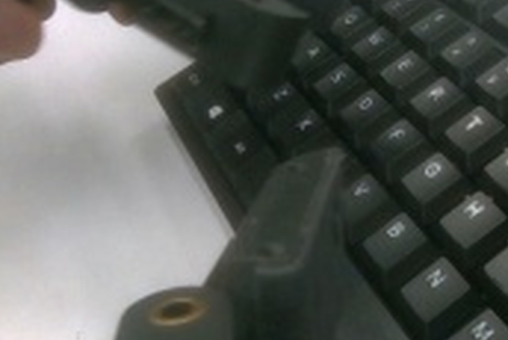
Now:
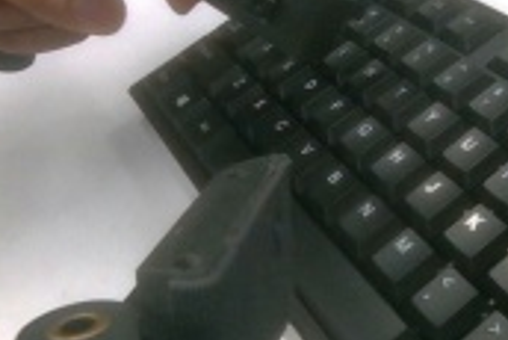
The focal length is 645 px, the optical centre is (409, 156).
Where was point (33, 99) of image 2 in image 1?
[53, 88]
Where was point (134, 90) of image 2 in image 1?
[161, 91]
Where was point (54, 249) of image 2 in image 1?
[69, 275]
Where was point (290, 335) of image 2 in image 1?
out of view
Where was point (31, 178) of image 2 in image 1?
[47, 184]
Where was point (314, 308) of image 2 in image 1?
out of view
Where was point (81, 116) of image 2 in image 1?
[103, 114]
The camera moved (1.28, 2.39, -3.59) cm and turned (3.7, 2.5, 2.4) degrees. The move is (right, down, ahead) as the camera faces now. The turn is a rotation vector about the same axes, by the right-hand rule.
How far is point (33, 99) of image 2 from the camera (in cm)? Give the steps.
Match in image 1: (53, 88)
Lens distortion: small
With the camera's turn undone = (53, 88) rotated by (-3.7, -2.5, -2.4) degrees = (15, 145)
Shift in y = 145 - 99 = 46 px
Pixels from centre = 145 - 156 = -11 px
Depth = (focal length * move down - pixels from centre * move ahead) / shift = (645 * 2.39 - (-11) * (-3.59)) / 46 = (1541.55 - 39.49) / 46 = 1502.06 / 46 = 32.7 cm
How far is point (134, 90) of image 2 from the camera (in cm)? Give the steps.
Match in image 1: (161, 91)
Lens distortion: small
With the camera's turn undone = (161, 91) rotated by (-3.7, -2.5, -2.4) degrees = (127, 143)
Shift in y = 143 - 90 = 53 px
Pixels from centre = 143 - 156 = -13 px
Depth = (focal length * move down - pixels from centre * move ahead) / shift = (645 * 2.39 - (-13) * (-3.59)) / 53 = (1541.55 - 46.67) / 53 = 1494.88 / 53 = 28.2 cm
